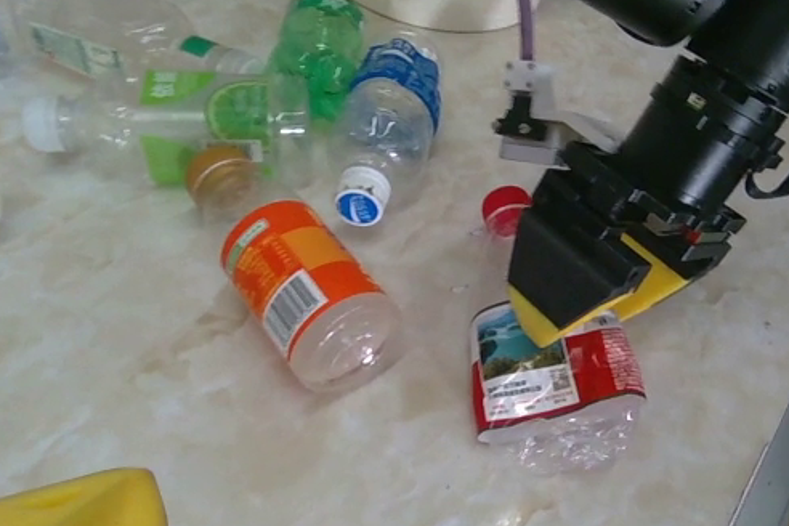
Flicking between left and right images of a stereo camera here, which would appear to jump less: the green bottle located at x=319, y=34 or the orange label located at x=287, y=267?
the green bottle
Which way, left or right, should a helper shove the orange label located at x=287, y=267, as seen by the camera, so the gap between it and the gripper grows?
left
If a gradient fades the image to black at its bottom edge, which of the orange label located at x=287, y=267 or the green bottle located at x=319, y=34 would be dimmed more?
the orange label
